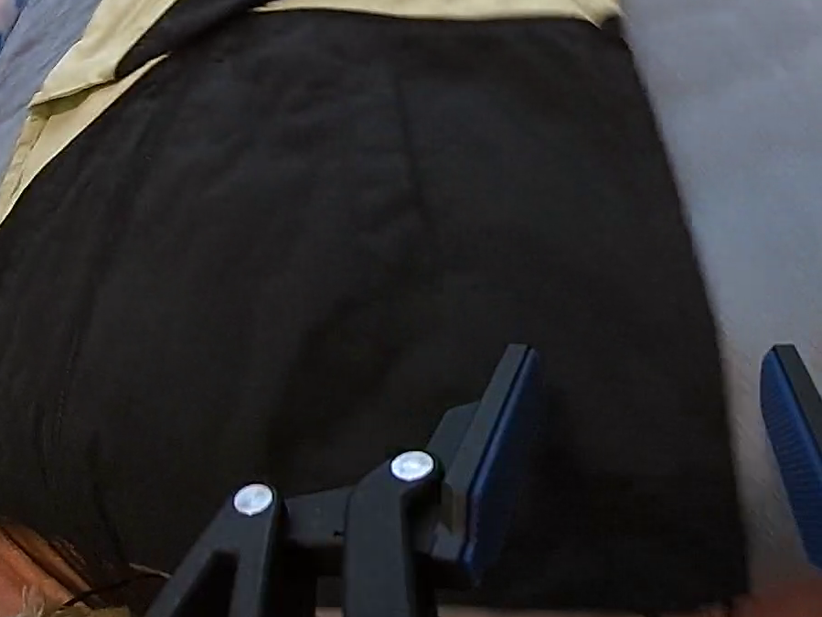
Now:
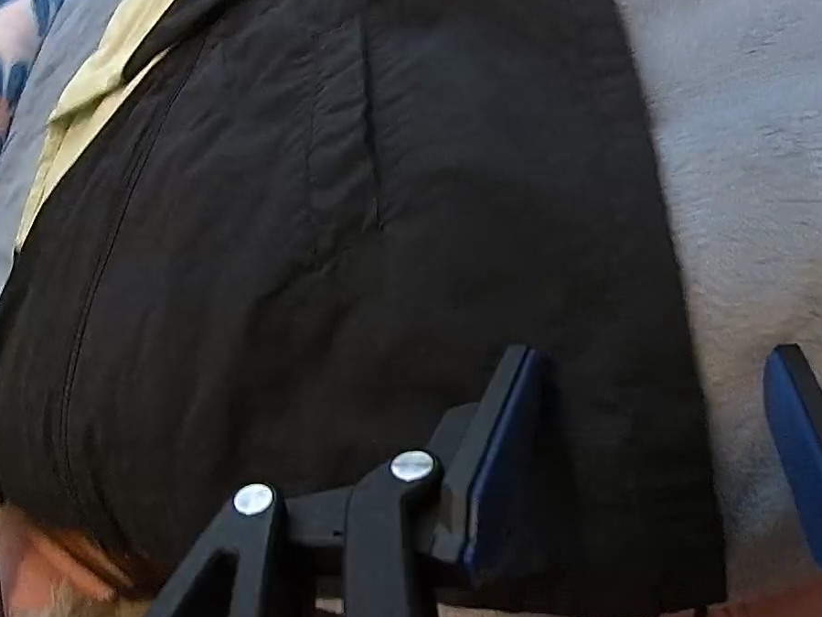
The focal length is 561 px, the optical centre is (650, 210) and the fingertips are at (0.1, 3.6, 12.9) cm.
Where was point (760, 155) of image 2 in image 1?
[778, 237]
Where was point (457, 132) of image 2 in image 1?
[499, 192]
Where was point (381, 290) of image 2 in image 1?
[434, 329]
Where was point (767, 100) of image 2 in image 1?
[782, 188]
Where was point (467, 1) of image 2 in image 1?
[499, 61]
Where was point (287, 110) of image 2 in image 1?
[314, 142]
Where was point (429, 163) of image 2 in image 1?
[477, 219]
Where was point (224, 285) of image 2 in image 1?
[258, 308]
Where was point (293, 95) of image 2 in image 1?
[319, 128]
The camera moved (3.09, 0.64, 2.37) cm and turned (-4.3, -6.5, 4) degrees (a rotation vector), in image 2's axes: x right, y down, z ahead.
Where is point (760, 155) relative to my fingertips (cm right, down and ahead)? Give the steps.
Same point in image 1: (778, 237)
Lens distortion: small
Without the rotation = (778, 237) rotated by (4.3, 6.5, -4) degrees = (847, 183)
Disparity in x = 847 - 760 = 87 px
Pixels from centre = 847 - 650 = 197 px
Depth = (focal length × move right - pixels from centre × move ahead) / disparity = (561 × 3.09 - 197 × 2.37) / 87 = (1733.49 - 466.89) / 87 = 1266.6 / 87 = 14.6 cm
Right of the camera = (x - centre x) × depth / focal length = (760 - 650) × 14.6 / 561 = 2.9 cm
Down from the camera = (y - centre y) × depth / focal length = (155 - 210) × 14.6 / 561 = -1.4 cm
Offset = (right, down, depth) - fingertips = (2.9, -1.4, 14.6) - (0.1, 3.6, 12.9) = (2.8, -5.0, 1.7) cm
Between the fingers? no
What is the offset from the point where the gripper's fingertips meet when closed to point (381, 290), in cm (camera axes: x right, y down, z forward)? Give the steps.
Same point in image 1: (434, 329)
Lens distortion: too large to triangulate
Depth by eye ≈ 13.7 cm
Right of the camera ≈ -7.2 cm
Down from the camera ≈ 2.2 cm
Offset = (right, down, depth) - fingertips = (-7.2, 2.2, 13.7) - (0.1, 3.6, 12.9) = (-7.3, -1.4, 0.8) cm
Between the fingers? no
